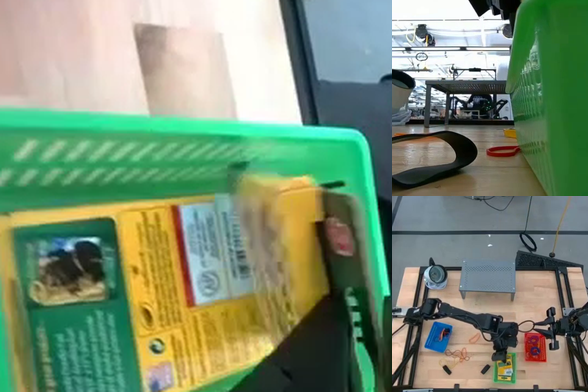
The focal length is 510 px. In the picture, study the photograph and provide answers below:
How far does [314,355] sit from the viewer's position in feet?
0.241

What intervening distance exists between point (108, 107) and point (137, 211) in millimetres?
56

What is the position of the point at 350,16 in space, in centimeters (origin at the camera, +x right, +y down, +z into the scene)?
(43.3, -51.0, 140.0)

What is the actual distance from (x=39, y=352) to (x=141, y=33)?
0.133 m

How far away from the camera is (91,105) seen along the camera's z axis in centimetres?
20.6

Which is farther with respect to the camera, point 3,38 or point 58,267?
point 3,38

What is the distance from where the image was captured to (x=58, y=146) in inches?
5.87

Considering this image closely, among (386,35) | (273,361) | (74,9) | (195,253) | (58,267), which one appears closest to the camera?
(273,361)

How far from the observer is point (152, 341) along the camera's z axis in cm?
16.7

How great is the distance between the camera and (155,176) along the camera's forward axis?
0.604ft

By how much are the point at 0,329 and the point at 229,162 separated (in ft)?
0.312

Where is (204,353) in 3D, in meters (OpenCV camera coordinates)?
(0.003, 0.054, 0.175)

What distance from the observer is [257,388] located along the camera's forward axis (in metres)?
0.065

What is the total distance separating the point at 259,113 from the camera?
25.1 cm

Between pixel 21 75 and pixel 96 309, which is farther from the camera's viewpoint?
pixel 21 75

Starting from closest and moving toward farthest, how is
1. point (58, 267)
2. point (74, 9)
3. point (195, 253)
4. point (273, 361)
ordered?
point (273, 361), point (58, 267), point (195, 253), point (74, 9)

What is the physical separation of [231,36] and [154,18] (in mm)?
40

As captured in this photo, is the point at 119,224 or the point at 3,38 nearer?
the point at 119,224

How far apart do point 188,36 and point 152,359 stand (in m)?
0.141

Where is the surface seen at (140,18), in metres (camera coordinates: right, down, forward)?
(-0.021, -0.073, 0.223)

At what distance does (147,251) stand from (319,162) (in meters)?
0.082

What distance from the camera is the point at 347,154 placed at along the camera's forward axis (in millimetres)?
205

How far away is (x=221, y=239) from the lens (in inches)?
7.32
